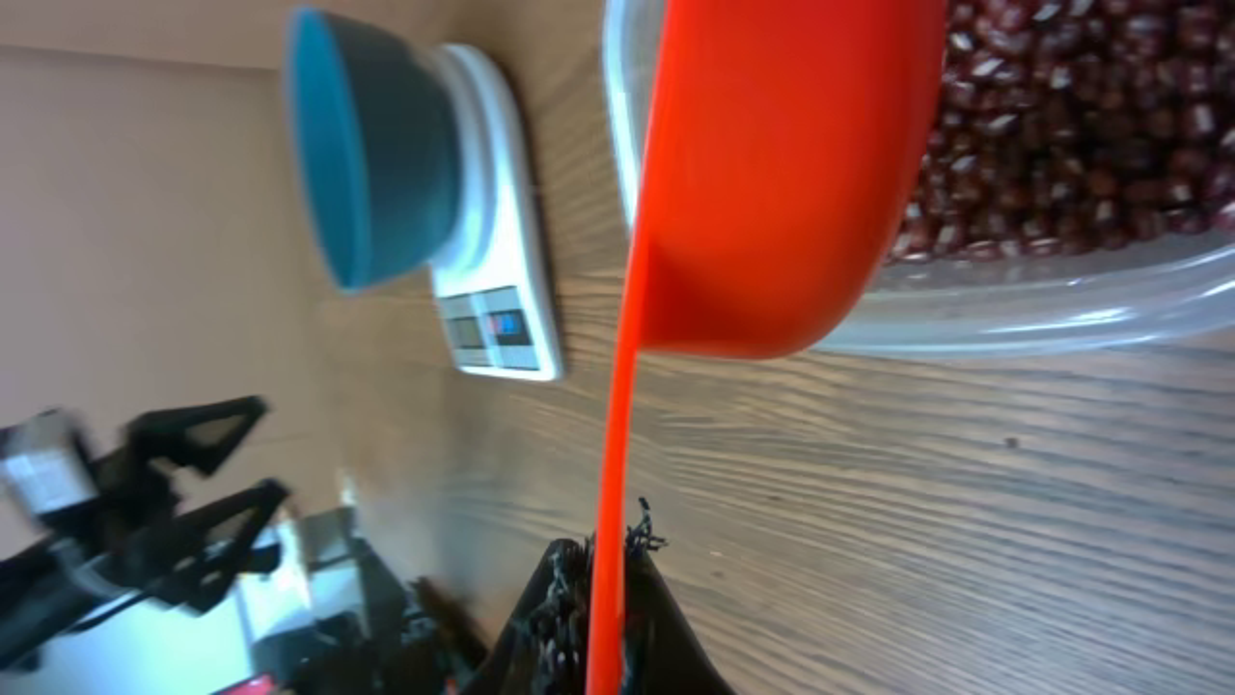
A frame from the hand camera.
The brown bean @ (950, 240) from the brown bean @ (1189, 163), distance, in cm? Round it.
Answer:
Around 5 centimeters
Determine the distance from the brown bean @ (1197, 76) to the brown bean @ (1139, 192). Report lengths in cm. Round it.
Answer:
Around 2 centimeters
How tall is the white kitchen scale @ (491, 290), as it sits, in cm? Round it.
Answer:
Around 4 centimeters
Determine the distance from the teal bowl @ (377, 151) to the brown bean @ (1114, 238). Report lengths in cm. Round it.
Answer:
Around 30 centimeters
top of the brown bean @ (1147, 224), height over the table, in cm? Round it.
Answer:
Around 4 centimeters
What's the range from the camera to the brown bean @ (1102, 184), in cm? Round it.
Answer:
Around 12 centimeters
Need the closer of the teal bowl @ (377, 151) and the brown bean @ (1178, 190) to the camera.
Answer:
The brown bean
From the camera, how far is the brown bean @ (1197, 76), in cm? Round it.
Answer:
Around 11 centimeters
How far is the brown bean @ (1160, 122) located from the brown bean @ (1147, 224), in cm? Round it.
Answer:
Around 2 centimeters
